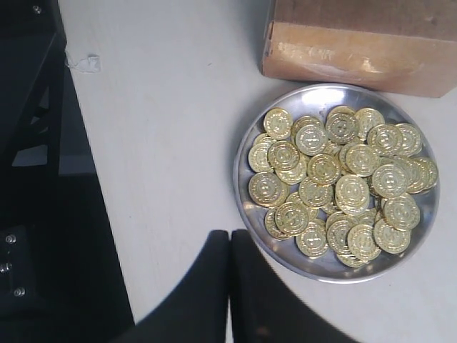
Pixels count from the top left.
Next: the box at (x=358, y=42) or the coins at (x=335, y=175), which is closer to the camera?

The box

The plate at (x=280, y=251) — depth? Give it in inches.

Approx. 14in

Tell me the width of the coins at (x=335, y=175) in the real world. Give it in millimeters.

Approx. 33mm

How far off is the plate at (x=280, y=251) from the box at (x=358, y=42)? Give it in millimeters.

Approx. 206mm

